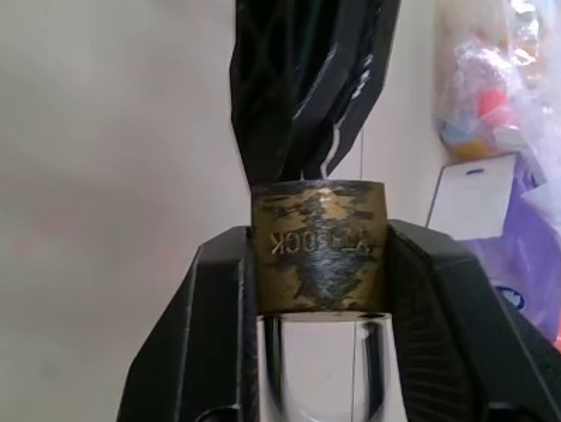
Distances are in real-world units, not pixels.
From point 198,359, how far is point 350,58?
0.067 meters

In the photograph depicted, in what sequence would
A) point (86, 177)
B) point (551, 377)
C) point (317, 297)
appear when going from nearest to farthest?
point (551, 377) < point (317, 297) < point (86, 177)

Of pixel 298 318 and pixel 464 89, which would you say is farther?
pixel 464 89

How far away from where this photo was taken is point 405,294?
0.279 feet

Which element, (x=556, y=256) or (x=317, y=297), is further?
(x=556, y=256)

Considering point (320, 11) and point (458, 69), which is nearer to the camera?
point (320, 11)

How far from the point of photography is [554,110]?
19.91 inches

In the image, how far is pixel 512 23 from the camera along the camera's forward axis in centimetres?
48.4

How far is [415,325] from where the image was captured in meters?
0.080

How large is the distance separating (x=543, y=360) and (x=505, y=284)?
34.1 cm

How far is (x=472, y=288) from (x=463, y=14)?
1.465 ft

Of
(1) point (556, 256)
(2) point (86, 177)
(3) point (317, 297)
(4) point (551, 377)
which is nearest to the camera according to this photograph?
(4) point (551, 377)

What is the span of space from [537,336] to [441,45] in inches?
17.59

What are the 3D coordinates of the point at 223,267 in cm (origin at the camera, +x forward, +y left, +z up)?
(8.0, 0.8, -0.8)

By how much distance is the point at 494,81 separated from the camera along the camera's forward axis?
1.407ft

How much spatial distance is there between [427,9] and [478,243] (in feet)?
0.711

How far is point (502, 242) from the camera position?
1.189 ft

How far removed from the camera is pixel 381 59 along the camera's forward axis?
0.118 m

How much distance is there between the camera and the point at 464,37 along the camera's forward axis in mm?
453

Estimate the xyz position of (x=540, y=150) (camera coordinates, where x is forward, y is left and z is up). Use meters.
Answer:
(0.405, -0.183, 0.043)

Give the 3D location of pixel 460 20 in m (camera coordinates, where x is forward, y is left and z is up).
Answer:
(0.465, -0.146, 0.155)

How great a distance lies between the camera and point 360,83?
0.111 m

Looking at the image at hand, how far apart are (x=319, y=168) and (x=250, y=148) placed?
1.4 centimetres
